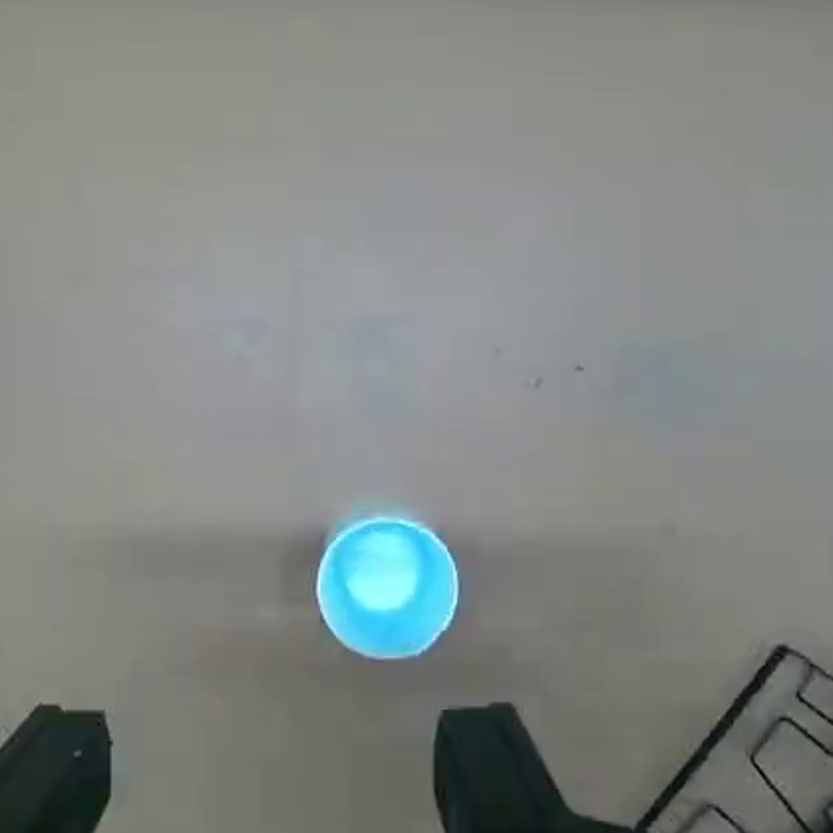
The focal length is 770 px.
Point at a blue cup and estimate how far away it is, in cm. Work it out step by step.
Location: (388, 587)
Edge pixels: (387, 515), (387, 659)
Size in pixels = 659 - 515 = 144 px
Physical size ~ 10.1 cm
Distance from the camera = focal length * physical size / size in pixels = 770 * 10.1 / 144 = 54.0 cm
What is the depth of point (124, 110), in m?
0.56
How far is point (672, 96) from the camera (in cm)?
54.5
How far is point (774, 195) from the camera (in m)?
0.55
